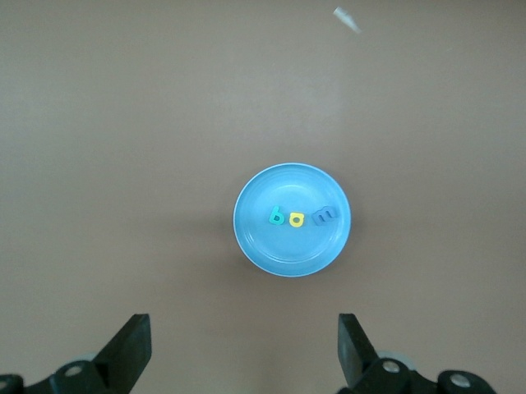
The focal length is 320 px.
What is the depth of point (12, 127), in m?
0.56
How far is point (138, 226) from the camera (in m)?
0.57
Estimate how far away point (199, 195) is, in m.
0.56
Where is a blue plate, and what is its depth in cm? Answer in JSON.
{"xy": [292, 209], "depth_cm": 55.2}
